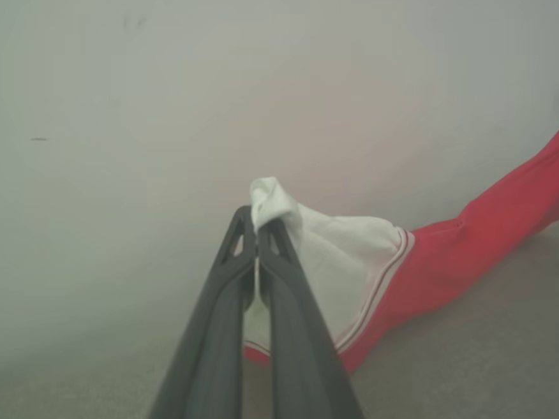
[INFO] the spot at (193, 88) z distance from camera: 12.8 inches
[INFO] the spot at (71, 395) z distance from camera: 8.8 inches
[INFO] the spot at (471, 395) z distance from camera: 8.3 inches
